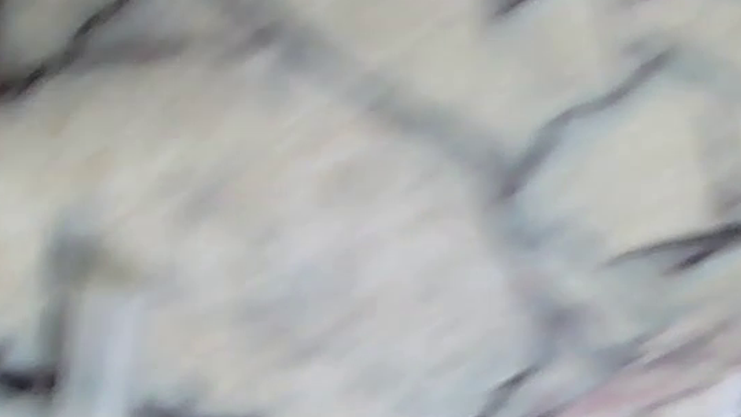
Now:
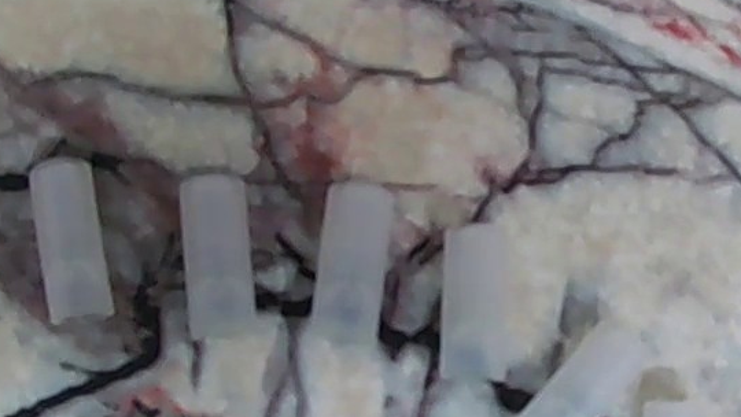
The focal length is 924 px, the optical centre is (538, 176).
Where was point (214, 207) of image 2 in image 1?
out of view
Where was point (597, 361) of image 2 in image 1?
[104, 323]
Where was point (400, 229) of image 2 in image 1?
out of view
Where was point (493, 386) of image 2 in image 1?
out of view
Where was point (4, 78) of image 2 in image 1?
out of view
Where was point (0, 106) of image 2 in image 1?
out of view
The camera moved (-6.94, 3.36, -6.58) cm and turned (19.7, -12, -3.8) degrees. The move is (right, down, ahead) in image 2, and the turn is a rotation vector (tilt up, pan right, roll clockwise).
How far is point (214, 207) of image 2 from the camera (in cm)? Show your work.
Same point in image 1: out of view, so can't triangulate
Depth by eye ≈ 19.6 cm
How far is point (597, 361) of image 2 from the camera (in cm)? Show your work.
Same point in image 1: (104, 323)
Lens distortion: too large to triangulate
Depth by eye ≈ 22.5 cm
